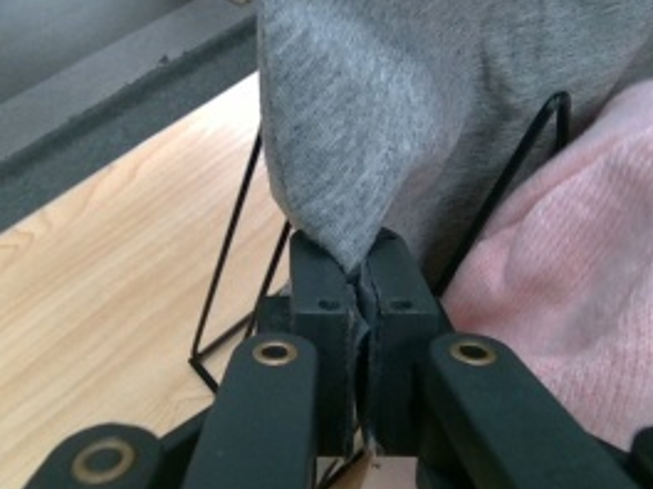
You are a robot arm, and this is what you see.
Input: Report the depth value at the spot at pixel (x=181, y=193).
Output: Depth: 35.5 centimetres.
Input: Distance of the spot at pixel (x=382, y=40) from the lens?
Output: Depth: 9.1 centimetres.
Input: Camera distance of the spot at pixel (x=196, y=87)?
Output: Its depth is about 134.0 centimetres.
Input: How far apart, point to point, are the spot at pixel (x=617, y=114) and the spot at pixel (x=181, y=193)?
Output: Around 27.5 centimetres, point to point.
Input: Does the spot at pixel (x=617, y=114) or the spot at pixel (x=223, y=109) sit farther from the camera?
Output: That's the spot at pixel (x=223, y=109).
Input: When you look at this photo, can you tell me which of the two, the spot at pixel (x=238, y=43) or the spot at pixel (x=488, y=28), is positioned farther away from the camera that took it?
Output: The spot at pixel (x=238, y=43), by depth.
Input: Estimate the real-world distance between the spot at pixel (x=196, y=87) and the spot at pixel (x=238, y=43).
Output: Around 21.2 centimetres.
